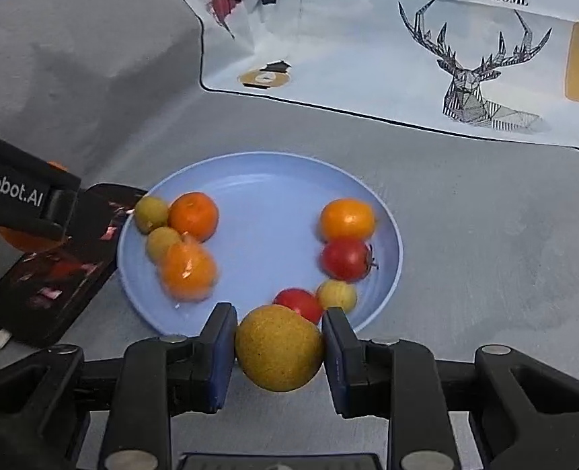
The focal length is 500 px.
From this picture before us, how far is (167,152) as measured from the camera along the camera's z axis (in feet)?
1.528

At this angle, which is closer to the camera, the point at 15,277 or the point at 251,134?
the point at 15,277

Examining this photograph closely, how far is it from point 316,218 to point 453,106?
247 mm

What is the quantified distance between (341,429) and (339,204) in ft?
0.539

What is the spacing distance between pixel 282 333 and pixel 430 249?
27.8 cm

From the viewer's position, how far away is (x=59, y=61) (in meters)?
0.361

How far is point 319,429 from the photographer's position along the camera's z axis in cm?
27.8

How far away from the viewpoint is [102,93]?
0.407 meters

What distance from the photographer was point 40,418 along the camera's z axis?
0.066 meters

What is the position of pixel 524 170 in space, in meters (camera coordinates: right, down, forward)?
(0.227, -0.059, 0.446)

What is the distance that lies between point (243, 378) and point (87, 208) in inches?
8.08

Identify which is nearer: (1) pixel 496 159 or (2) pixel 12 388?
(2) pixel 12 388

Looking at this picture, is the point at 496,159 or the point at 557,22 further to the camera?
the point at 557,22

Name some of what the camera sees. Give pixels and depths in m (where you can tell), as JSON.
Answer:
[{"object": "red cherry tomato", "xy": [298, 300]}, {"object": "small yellow fruit", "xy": [338, 294], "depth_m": 0.320}, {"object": "yellow-brown round fruit", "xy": [280, 351], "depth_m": 0.127}]

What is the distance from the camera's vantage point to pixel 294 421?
281 millimetres

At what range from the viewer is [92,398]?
0.291ft

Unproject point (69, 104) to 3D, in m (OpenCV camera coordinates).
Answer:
(-0.181, -0.105, 0.378)

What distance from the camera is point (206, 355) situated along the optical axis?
0.104 metres
